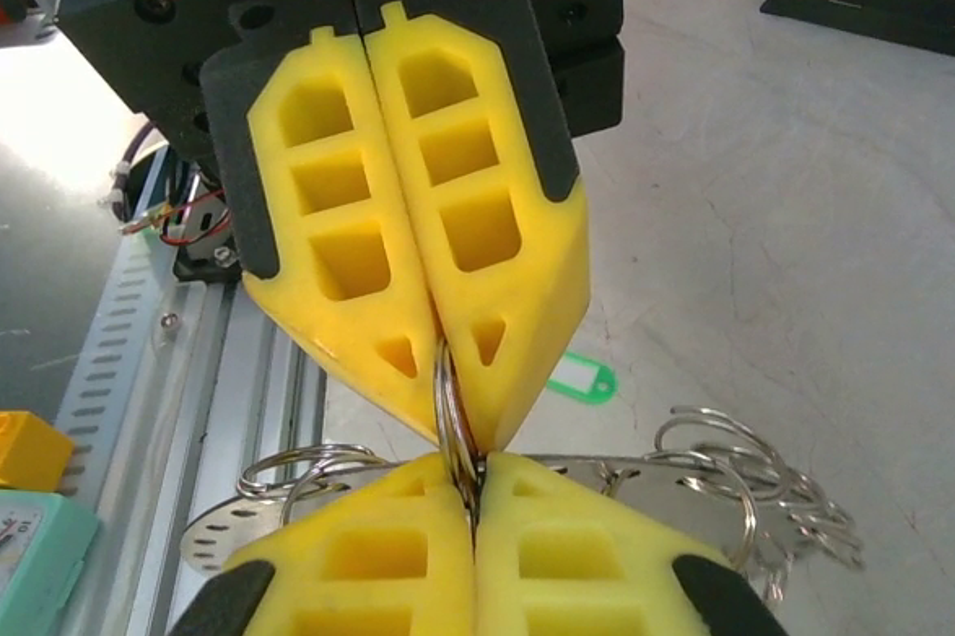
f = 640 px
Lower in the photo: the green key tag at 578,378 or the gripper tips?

The gripper tips

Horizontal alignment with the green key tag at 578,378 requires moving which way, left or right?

Right

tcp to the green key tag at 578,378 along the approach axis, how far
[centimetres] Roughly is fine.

19cm

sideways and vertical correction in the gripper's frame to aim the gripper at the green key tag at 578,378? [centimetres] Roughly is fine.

6cm to the right, 13cm down

